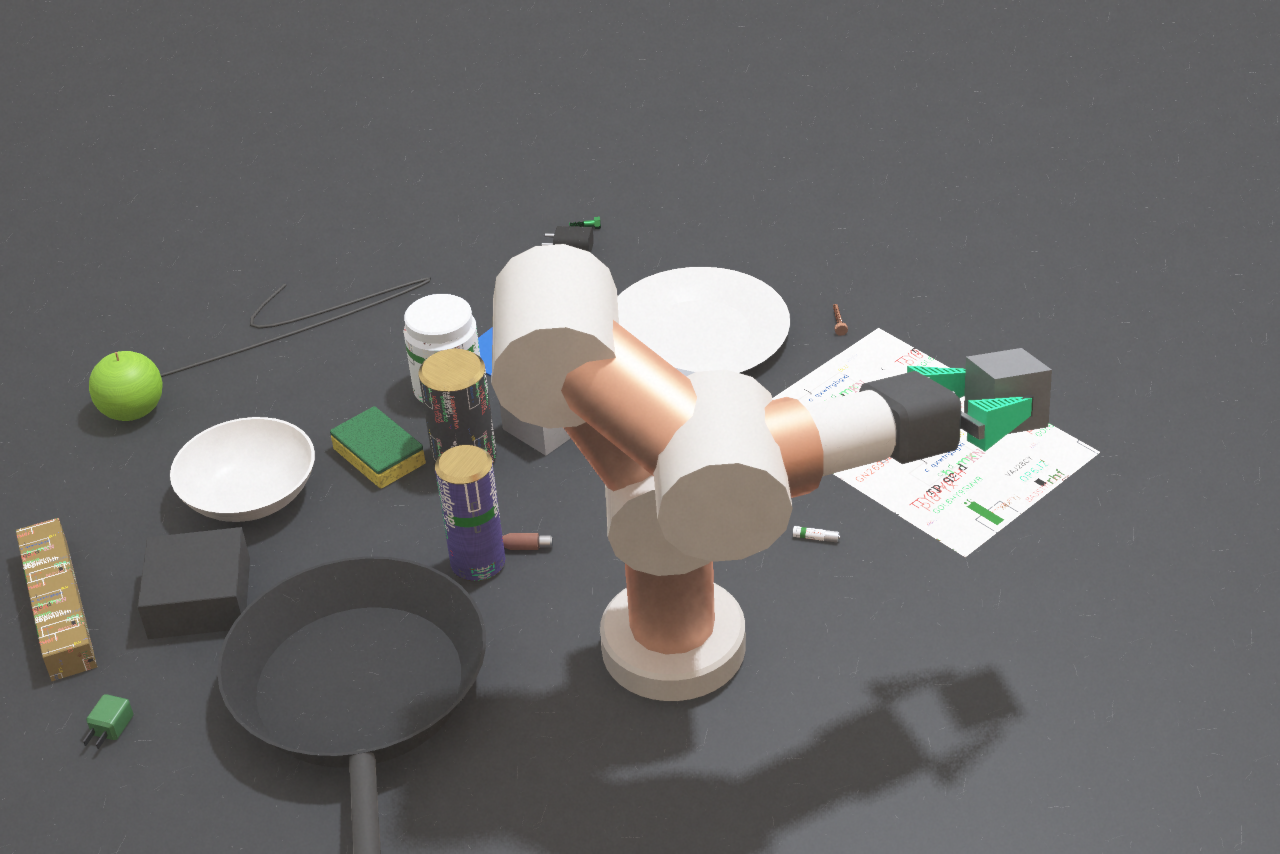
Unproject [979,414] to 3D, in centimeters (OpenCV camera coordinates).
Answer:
(26.6, -1.0, 148.6)

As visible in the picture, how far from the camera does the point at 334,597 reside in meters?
1.78

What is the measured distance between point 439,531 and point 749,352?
405mm

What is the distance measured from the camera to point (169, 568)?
178.3 cm

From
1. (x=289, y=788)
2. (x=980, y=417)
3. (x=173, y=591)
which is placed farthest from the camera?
(x=173, y=591)

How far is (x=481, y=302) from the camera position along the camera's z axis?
2.15 meters

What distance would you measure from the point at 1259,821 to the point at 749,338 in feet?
2.53

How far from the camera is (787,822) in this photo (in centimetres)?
157.9

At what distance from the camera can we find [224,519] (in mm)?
1856

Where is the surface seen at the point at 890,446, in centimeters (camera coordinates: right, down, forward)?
(19.6, 1.5, 147.9)

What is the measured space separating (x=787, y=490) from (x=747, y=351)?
662mm

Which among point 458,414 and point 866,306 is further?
point 866,306

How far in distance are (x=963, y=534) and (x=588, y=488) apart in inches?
14.74

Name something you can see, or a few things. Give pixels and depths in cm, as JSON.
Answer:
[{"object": "bowl", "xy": [243, 468], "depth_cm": 194.7}, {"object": "charger", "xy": [108, 719], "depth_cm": 167.3}]

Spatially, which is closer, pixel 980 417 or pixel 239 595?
pixel 980 417

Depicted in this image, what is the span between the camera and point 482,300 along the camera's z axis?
7.070 ft

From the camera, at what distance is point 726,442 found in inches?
54.68

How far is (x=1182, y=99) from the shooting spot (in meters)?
2.41
